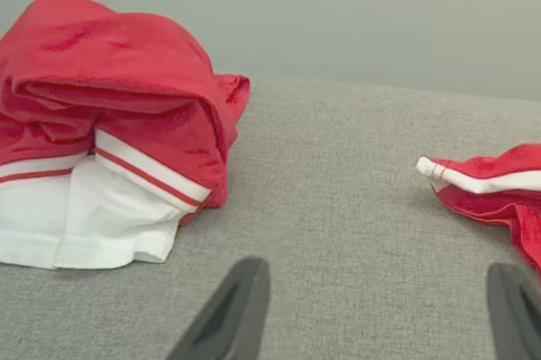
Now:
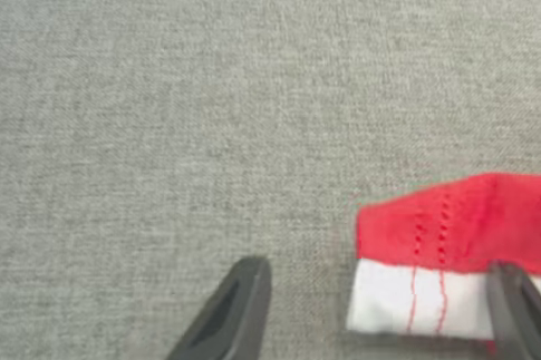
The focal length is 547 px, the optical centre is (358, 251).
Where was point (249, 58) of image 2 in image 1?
[395, 146]
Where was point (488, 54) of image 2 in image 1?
[491, 151]
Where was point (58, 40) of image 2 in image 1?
[325, 136]
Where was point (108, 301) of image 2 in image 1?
[350, 200]
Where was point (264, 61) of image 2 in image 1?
[401, 147]
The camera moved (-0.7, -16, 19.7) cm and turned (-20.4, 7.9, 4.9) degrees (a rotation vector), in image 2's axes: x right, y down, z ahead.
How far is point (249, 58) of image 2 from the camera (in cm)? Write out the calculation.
Same point in image 1: (395, 146)
Lens distortion: small
With the camera's turn undone = (395, 146) rotated by (20.4, -7.9, -4.9) degrees = (299, -81)
Disparity in y = -81 − 58 = -139 px
Pixels from centre = -81 − 251 = -332 px
Depth = (focal length × move down − pixels from centre × move ahead) ÷ disparity = (547 × (-16) − (-332) × 19.7) ÷ (-139) = (-8752 − (-6540.4)) ÷ (-139) = -2211.6 ÷ (-139) = 15.9 cm
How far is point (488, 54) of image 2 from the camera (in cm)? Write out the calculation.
Same point in image 1: (491, 151)
Lens distortion: small
With the camera's turn undone = (491, 151) rotated by (20.4, -7.9, -4.9) degrees = (407, -79)
Disparity in y = -79 − 54 = -133 px
Pixels from centre = -79 − 251 = -330 px
Depth = (focal length × move down − pixels from centre × move ahead) ÷ disparity = (547 × (-16) − (-330) × 19.7) ÷ (-133) = (-8752 − (-6501)) ÷ (-133) = -2251 ÷ (-133) = 16.9 cm
